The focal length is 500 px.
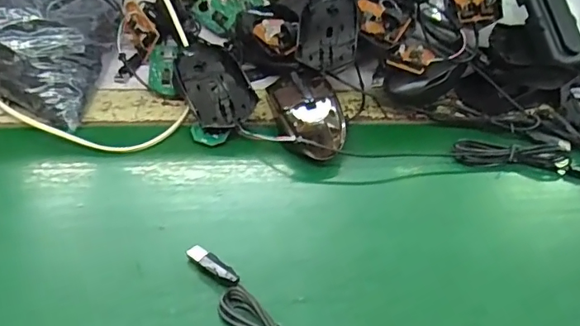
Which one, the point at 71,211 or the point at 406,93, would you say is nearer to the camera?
the point at 71,211

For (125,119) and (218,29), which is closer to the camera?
(125,119)

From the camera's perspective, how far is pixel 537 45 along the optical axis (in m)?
0.550

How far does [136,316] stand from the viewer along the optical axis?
0.356m

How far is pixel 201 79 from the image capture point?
50.2 centimetres

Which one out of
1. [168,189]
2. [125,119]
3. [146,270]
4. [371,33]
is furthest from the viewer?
[371,33]

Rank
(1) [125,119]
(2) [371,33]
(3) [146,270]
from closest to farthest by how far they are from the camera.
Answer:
(3) [146,270] < (1) [125,119] < (2) [371,33]

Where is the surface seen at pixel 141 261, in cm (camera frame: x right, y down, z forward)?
(-11.4, 7.6, 38.5)

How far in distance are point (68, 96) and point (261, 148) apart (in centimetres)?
18.7

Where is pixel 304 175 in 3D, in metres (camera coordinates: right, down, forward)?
(0.014, 0.012, 0.476)

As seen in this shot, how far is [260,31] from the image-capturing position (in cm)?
56.5

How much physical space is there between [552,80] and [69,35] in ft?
1.642

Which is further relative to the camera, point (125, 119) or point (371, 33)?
point (371, 33)

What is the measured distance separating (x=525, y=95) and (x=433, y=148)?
0.135 meters

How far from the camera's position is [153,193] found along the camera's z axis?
1.405ft

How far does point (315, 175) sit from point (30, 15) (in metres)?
0.302

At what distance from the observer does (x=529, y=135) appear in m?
0.526

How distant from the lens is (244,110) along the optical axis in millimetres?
481

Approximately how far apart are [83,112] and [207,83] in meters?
0.121

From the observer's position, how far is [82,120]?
472 mm

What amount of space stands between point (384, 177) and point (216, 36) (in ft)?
0.871

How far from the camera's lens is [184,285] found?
37.6 cm

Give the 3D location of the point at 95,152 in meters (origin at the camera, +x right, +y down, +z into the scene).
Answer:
(-0.175, -0.009, 0.454)
